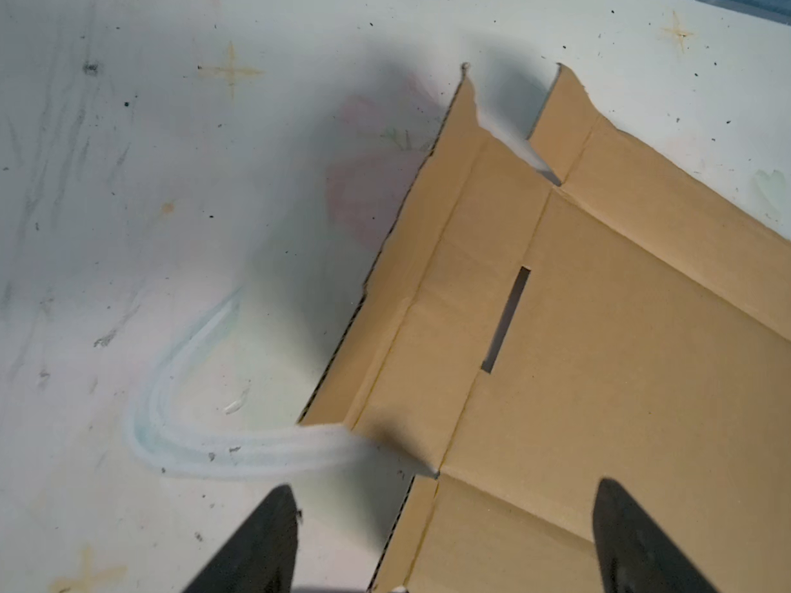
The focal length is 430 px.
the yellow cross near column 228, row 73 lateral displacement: 11 cm to the left.
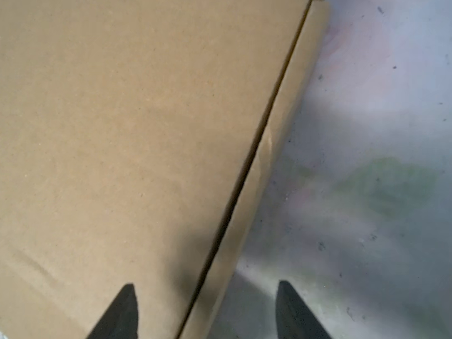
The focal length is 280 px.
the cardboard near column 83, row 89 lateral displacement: 6 cm to the left.
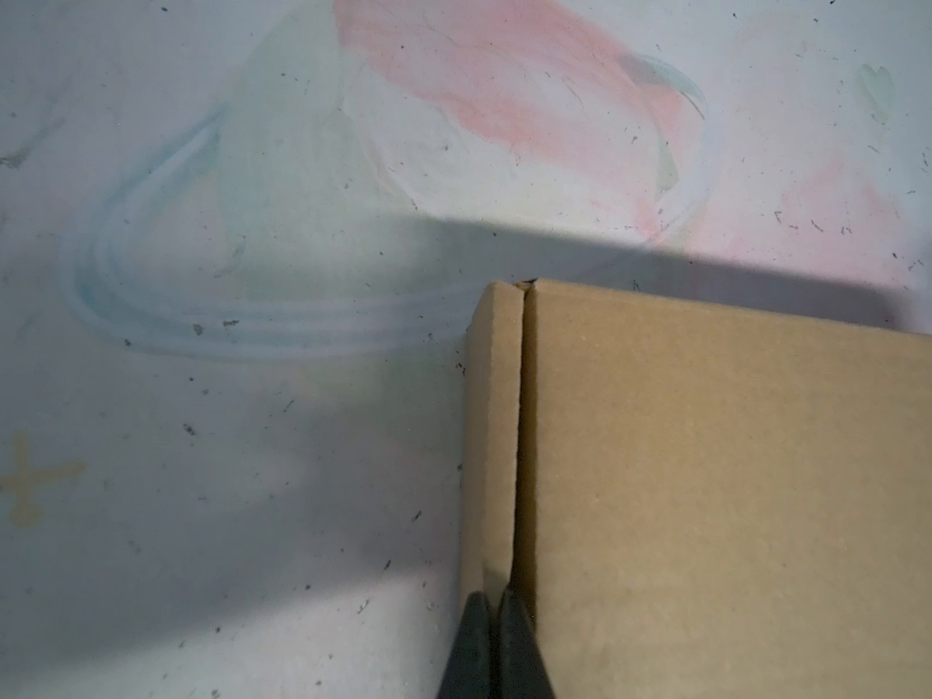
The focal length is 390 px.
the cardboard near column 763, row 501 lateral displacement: 9 cm to the right.
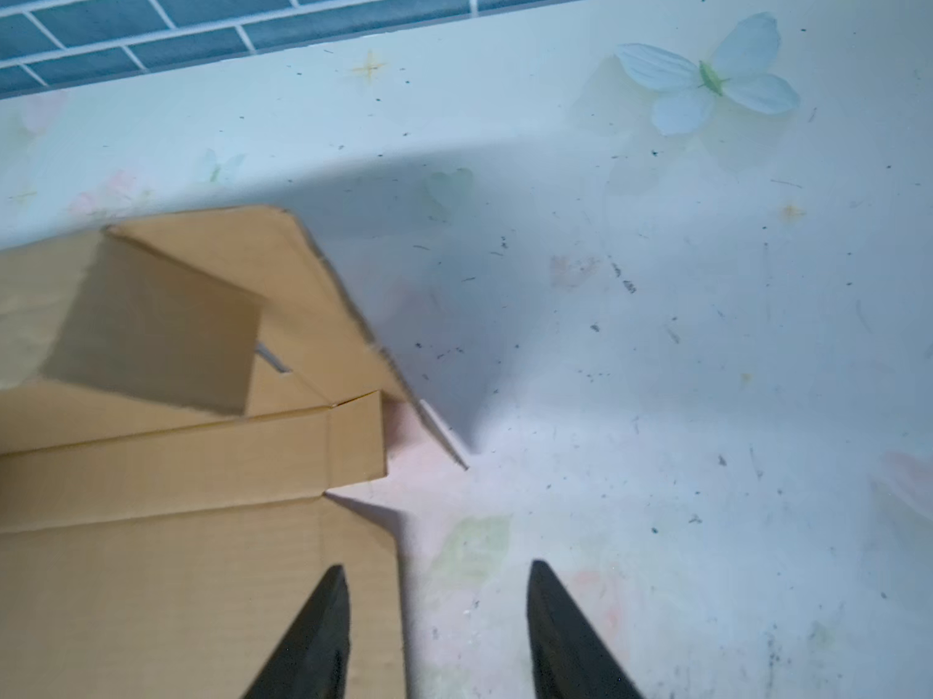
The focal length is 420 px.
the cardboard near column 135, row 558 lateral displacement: 18 cm to the left.
